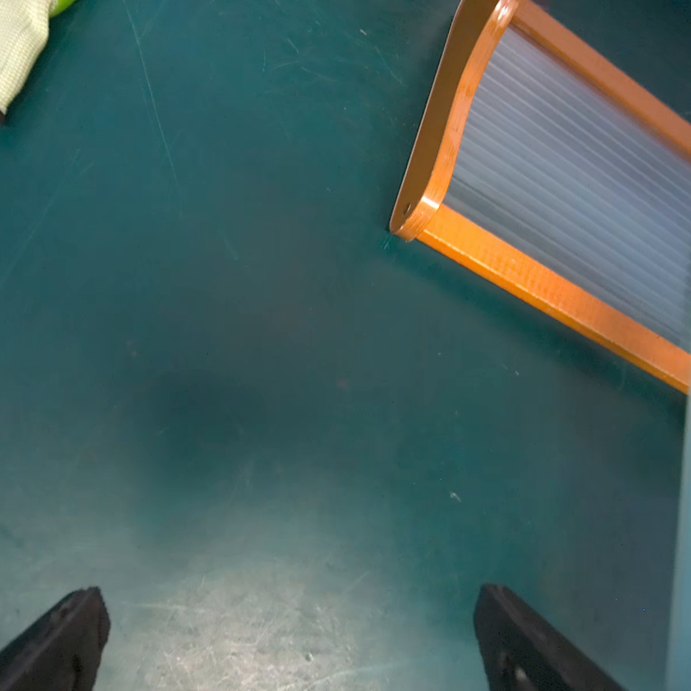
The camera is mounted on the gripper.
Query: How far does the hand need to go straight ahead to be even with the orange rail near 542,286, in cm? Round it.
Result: About 15 cm along the axis.
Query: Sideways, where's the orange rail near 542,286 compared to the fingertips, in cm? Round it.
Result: It comes to 14 cm to the right.
